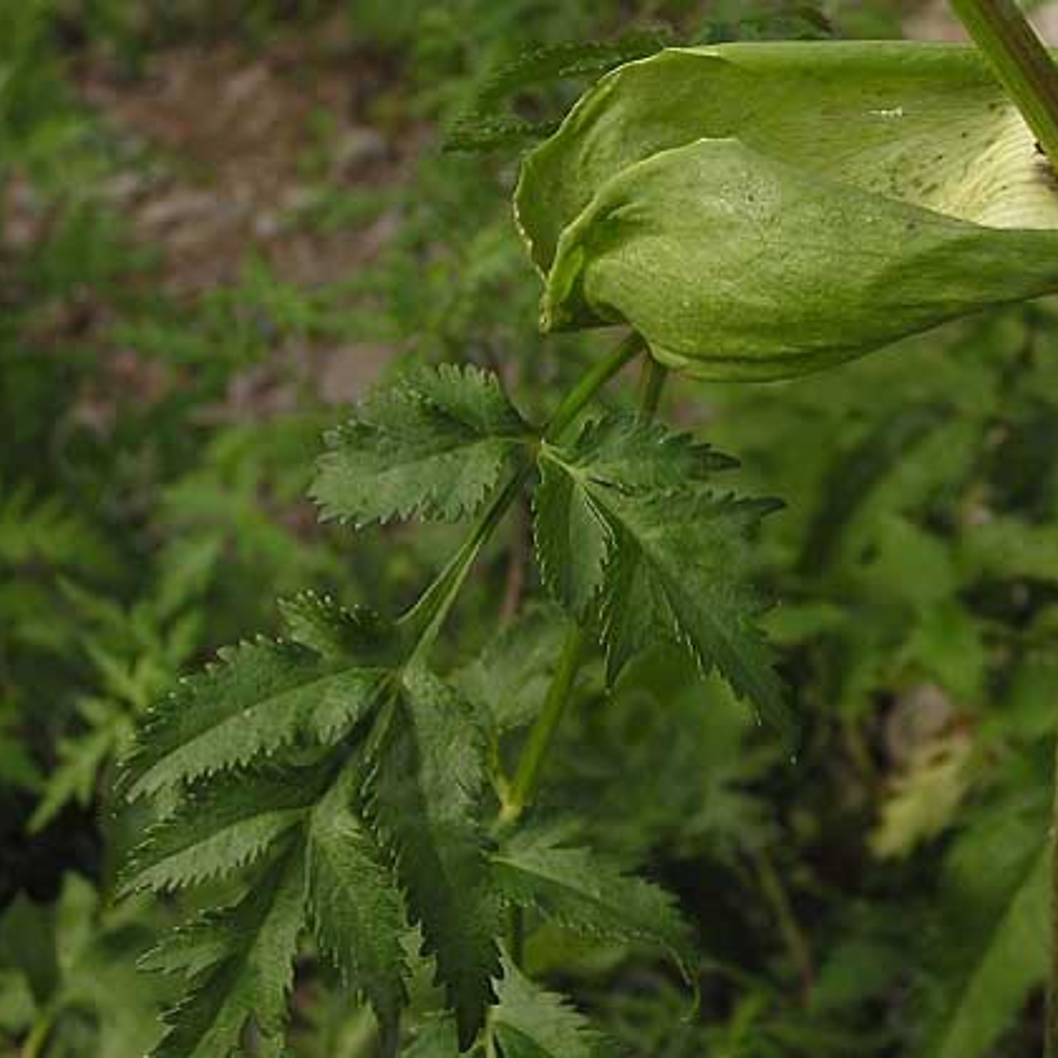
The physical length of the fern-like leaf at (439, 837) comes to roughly 0.062 meters.
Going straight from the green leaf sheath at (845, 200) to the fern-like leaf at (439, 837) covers 0.124 meters.
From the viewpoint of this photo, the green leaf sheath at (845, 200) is 0.431 meters away.
